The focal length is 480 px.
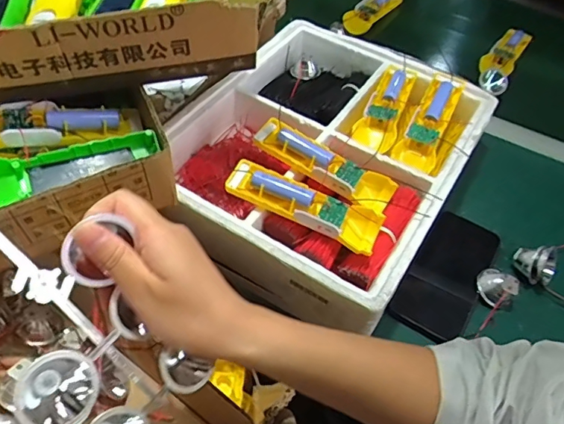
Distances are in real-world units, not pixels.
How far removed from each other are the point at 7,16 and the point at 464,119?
53.9 cm

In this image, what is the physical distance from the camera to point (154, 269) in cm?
28.5

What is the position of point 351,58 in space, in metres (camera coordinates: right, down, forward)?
(0.099, -0.221, 0.688)

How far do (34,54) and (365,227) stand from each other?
341mm

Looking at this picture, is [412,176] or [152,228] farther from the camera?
[412,176]

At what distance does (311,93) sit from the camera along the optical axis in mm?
672

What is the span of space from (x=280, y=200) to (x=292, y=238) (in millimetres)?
41

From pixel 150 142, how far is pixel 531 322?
0.44 metres

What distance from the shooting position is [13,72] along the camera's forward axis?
415 mm

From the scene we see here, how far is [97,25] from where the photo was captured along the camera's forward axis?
0.40 meters

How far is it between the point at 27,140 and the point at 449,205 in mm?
466

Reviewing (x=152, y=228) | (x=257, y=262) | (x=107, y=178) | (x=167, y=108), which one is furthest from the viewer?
(x=167, y=108)

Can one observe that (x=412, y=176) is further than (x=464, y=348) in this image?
Yes

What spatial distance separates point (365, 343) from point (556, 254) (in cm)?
31.6

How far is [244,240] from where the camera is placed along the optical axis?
0.47 metres

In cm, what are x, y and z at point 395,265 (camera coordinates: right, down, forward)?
(10.8, 5.1, 45.8)

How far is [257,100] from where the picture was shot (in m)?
0.61

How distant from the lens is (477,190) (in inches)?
23.70

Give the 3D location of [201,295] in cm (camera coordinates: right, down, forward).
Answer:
(-4.9, 5.1, 28.9)

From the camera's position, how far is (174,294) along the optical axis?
0.28 metres

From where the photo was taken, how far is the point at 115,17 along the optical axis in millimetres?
399

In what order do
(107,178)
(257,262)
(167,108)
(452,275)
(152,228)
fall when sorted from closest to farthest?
(152,228) → (107,178) → (257,262) → (452,275) → (167,108)

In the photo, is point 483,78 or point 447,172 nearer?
point 447,172
